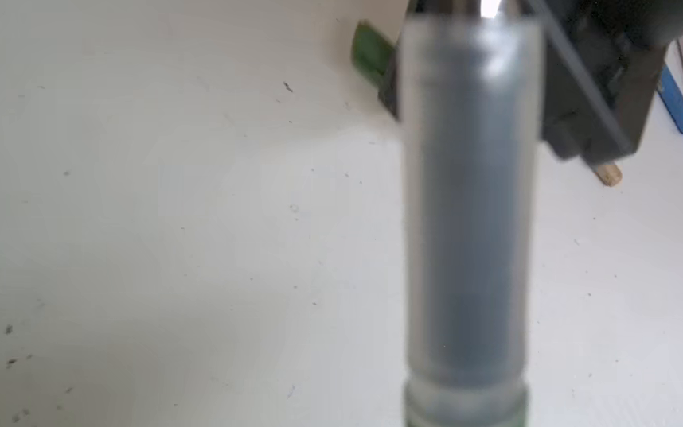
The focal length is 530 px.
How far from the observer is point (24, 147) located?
0.700 ft

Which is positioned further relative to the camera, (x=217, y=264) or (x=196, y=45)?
(x=196, y=45)

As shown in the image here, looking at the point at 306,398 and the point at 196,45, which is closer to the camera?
the point at 306,398

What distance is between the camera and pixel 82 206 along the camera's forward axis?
0.21m

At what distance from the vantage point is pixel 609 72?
0.13 m

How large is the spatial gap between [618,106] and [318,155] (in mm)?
134

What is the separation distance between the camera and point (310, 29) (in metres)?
0.26

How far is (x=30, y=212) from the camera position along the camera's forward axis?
206mm

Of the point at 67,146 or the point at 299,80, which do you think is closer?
the point at 67,146

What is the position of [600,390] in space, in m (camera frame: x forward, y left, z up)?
(0.231, -0.124, -0.080)

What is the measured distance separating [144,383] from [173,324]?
0.02 metres

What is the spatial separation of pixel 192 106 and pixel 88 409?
109mm

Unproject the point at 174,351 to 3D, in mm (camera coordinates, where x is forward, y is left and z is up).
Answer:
(200, 55, -46)

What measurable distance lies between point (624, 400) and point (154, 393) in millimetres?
204

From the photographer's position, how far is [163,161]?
222mm

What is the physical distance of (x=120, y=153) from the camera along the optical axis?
0.720 ft

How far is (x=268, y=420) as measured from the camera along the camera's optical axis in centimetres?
19.8

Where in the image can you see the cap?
(370,49)
